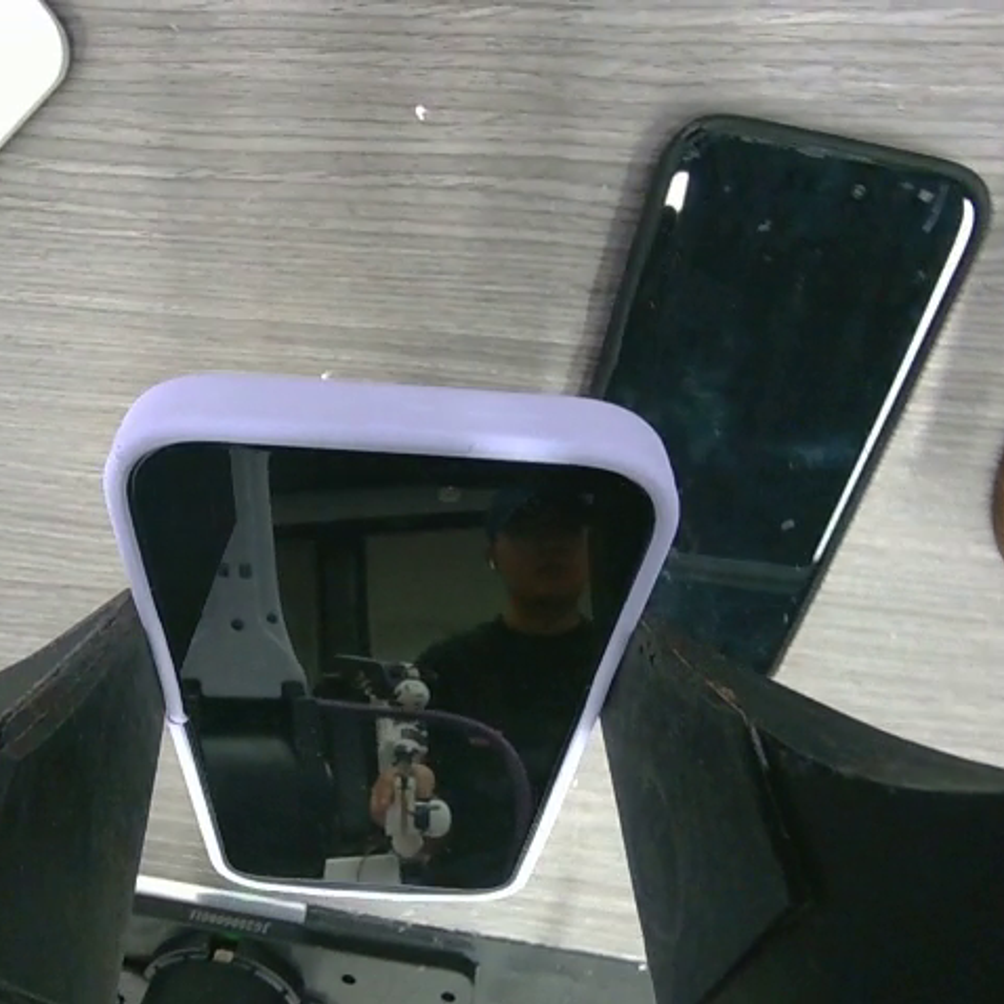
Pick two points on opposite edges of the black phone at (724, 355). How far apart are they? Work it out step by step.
Actual span ≈ 7.6 cm
Edge pixels: (616, 305), (888, 432)
Span in pixels = sqrt((888 - 616)^2 + (432 - 305)^2) = 300 px
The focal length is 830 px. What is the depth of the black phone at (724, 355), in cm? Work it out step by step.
Distance from the camera = focal length * actual span / span in pixels = 830 * 7.6 / 300 = 21.0 cm
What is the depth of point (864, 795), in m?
0.062
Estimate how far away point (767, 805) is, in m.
0.078
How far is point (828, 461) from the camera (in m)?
0.211
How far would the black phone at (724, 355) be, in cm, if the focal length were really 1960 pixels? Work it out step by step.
Distance from the camera = focal length * actual span / span in pixels = 1960 * 7.6 / 300 = 49.7 cm
